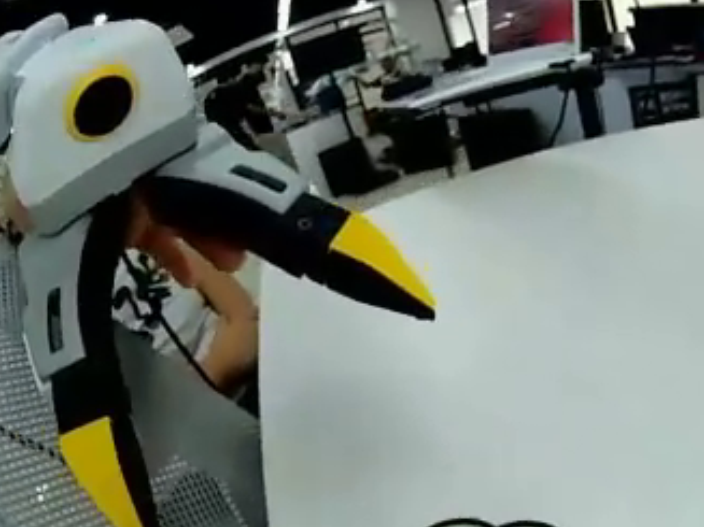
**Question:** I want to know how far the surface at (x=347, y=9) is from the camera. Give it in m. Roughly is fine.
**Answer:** The surface at (x=347, y=9) sits about 4.81 m away.

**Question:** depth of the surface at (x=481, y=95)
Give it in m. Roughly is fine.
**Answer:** The surface at (x=481, y=95) sits about 0.57 m away.

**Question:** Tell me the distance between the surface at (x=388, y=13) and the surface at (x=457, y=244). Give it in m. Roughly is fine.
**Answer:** I'd say 5.24 m.

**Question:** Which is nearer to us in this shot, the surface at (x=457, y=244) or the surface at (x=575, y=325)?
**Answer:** The nearer one is the surface at (x=575, y=325).

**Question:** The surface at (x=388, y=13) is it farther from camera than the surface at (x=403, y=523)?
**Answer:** Yes

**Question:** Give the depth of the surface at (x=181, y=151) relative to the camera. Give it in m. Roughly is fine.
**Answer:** The depth is 0.17 m.

